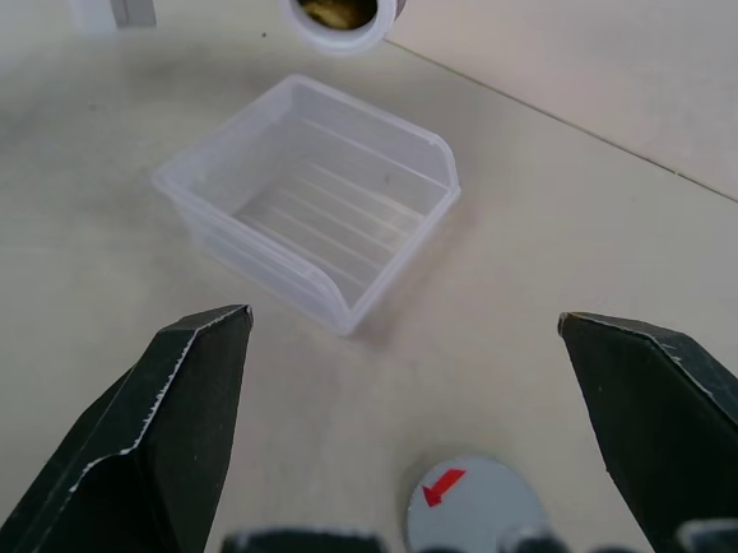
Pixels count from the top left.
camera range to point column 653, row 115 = 0.384 meters
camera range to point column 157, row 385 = 0.065 meters
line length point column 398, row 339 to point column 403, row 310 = 0.019 meters
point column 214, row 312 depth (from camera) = 0.096 meters
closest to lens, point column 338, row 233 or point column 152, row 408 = point column 152, row 408
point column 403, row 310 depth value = 0.276 meters
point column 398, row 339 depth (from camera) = 0.265 meters
